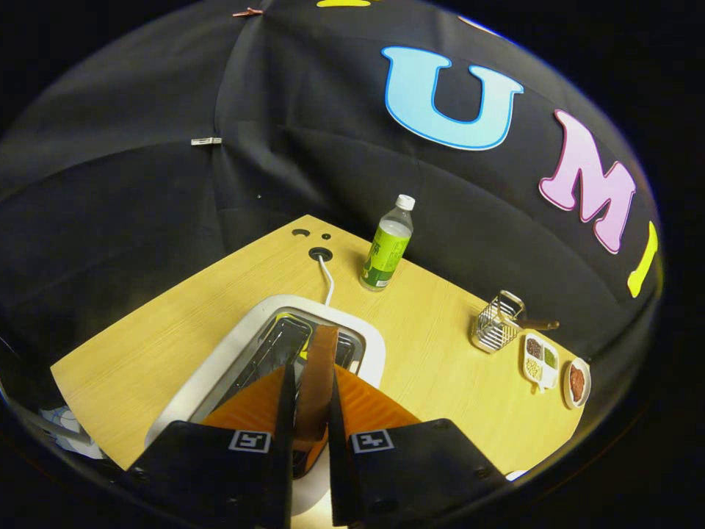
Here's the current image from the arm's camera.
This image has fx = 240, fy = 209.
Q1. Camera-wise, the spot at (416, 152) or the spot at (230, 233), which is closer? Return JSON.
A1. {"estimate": "spot at (416, 152)"}

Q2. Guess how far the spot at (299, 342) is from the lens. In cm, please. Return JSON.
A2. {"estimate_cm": 17.3}

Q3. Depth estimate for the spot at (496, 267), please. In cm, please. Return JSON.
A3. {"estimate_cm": 54.6}

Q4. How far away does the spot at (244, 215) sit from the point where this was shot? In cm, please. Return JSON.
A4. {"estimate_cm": 75.0}

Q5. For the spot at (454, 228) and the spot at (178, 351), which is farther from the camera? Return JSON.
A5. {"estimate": "spot at (454, 228)"}

